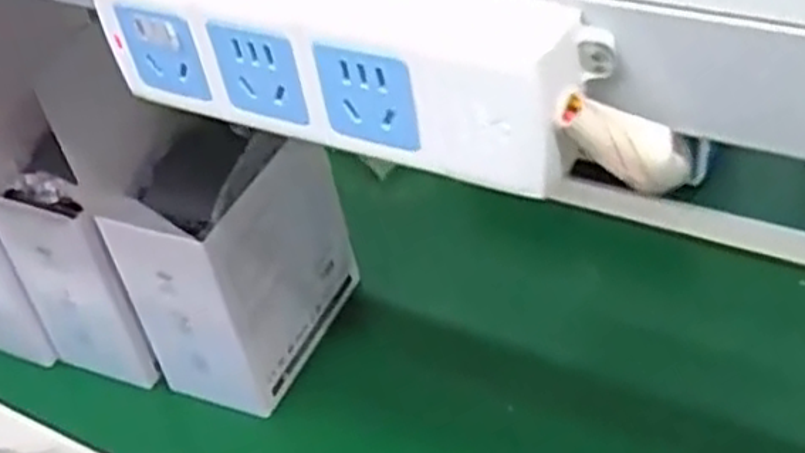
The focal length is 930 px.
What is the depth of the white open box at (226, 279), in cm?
73.7
